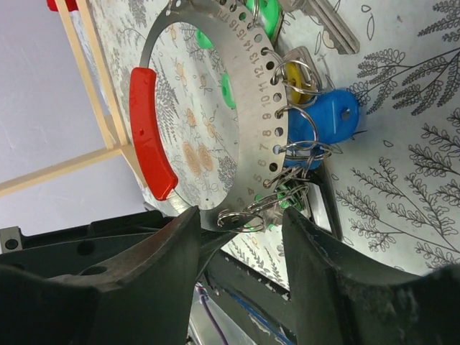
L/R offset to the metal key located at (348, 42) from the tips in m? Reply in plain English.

Measured left/right from the fingertips, the metal key located at (348, 42) sits 0.042m right.

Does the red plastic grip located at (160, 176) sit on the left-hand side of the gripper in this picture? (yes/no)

yes

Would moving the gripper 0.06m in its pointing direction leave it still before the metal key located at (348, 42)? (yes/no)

no

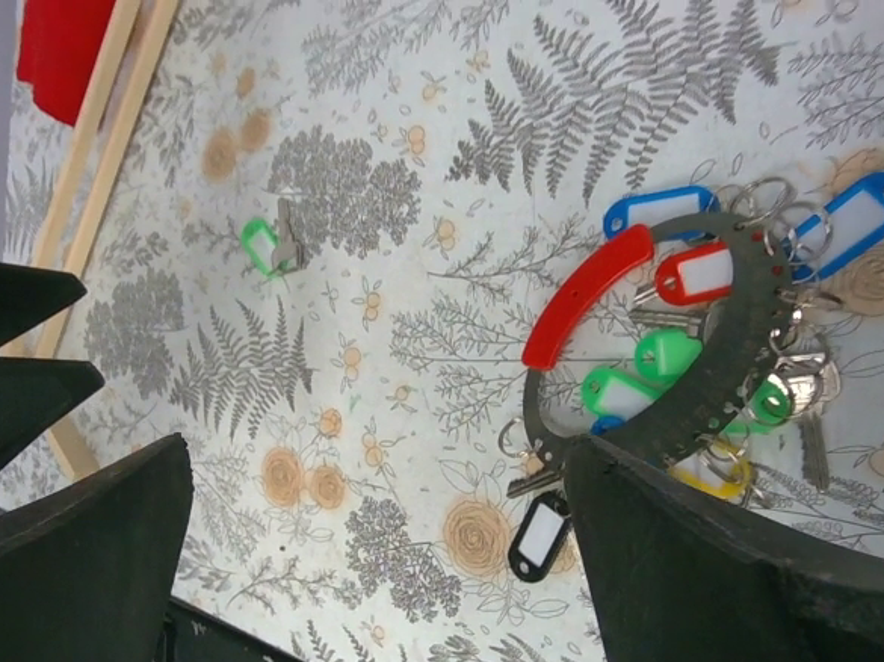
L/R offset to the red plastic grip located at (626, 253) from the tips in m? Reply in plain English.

Measured left/right from the fingertips, the red plastic grip located at (626, 253) sits 0.108m right.

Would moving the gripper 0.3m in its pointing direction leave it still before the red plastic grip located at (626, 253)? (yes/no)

no

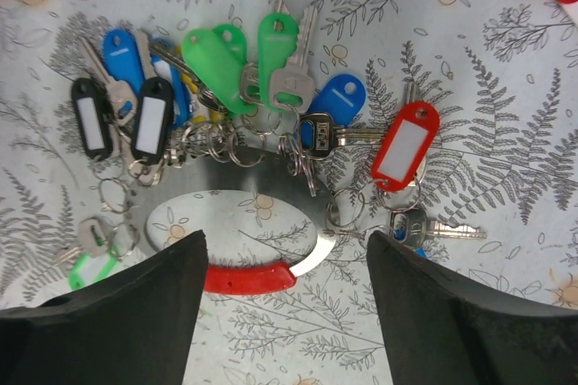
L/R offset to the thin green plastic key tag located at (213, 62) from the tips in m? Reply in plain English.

Measured left/right from the fingertips, the thin green plastic key tag located at (213, 62) sits 0.037m left.

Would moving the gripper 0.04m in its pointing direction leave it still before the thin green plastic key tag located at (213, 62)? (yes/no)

yes

